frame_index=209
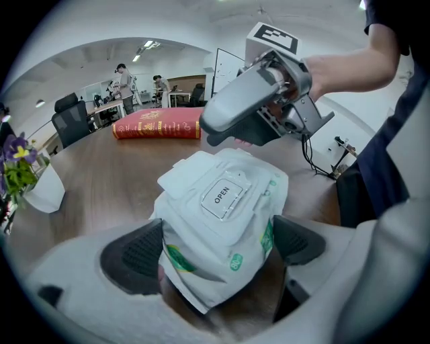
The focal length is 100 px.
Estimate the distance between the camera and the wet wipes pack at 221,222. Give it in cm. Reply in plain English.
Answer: Judging by eye, the wet wipes pack at 221,222 is 8.1 cm from the camera.
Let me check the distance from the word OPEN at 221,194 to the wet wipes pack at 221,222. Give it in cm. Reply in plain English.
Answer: The vector from the word OPEN at 221,194 to the wet wipes pack at 221,222 has a length of 2.7 cm.
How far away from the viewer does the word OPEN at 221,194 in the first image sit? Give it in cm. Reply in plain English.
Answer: The z-distance from the camera to the word OPEN at 221,194 in the first image is 10.0 cm.
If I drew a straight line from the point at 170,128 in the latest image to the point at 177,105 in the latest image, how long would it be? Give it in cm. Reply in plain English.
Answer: distance from the point at 170,128 in the latest image to the point at 177,105 in the latest image is roughly 398.5 cm
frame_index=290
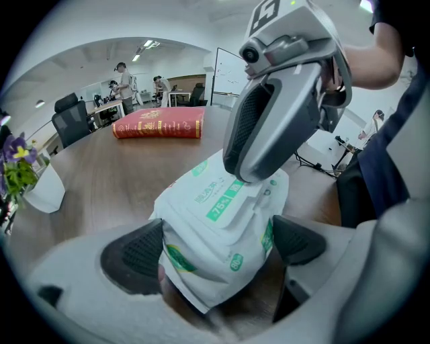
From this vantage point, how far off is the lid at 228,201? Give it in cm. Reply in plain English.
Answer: Looking through the camera, the lid at 228,201 is about 9.3 cm away.
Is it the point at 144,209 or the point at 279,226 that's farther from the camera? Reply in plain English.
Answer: Comparing the point at 279,226 and the point at 144,209, the more distant object is the point at 144,209.
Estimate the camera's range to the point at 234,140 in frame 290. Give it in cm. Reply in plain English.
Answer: Judging by eye, the point at 234,140 in frame 290 is 11.1 cm from the camera.
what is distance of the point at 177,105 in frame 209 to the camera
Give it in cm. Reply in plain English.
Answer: The point at 177,105 in frame 209 is at a depth of 320.2 cm.
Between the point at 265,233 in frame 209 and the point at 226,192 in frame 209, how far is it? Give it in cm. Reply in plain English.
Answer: The real-world distance between the point at 226,192 in frame 209 and the point at 265,233 in frame 209 is approximately 5.8 cm.
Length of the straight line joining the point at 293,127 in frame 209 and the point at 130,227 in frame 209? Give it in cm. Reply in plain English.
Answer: Going straight from the point at 293,127 in frame 209 to the point at 130,227 in frame 209 covers 21.6 cm.
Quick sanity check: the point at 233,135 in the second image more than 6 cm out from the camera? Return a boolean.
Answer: true
